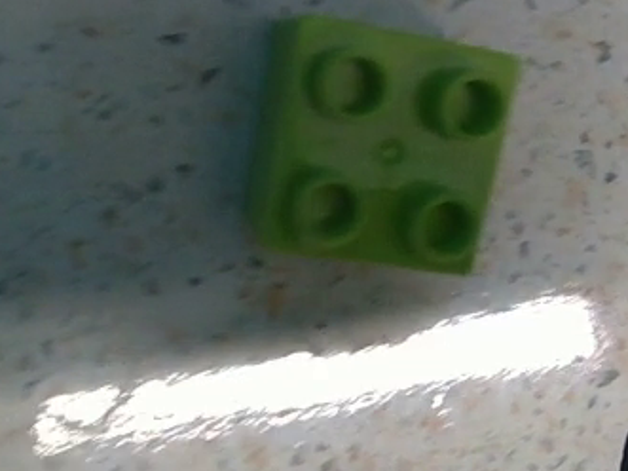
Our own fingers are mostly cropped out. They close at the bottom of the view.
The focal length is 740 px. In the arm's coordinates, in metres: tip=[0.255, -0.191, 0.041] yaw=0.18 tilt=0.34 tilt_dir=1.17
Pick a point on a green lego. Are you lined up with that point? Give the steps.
Green lego: at (384, 122)
Going straight down, the gripper lands at: (243, 368)
Gap right in the picture ≈ 0.016 m
Gap up in the picture ≈ 0.043 m
Picture right, in the arm's axes = (cos(yaw), sin(yaw)) = (cos(0.18), sin(0.18)) = (0.984, 0.179)
Picture up, in the arm's axes = (-sin(yaw), cos(yaw)) = (-0.179, 0.984)
Move = gap right × picture right + gap up × picture up = 0.016 × (0.984, 0.179) + 0.043 × (-0.179, 0.984) = (0.008, 0.045) m
Target = tip + move = (0.255, -0.191) + (0.008, 0.045) = (0.263, -0.146) m
Length of the move = √(0.008² + 0.045²) = 0.046 m
Lined up (within 0.02 m)? 0.046 ≥ 0.02, so no
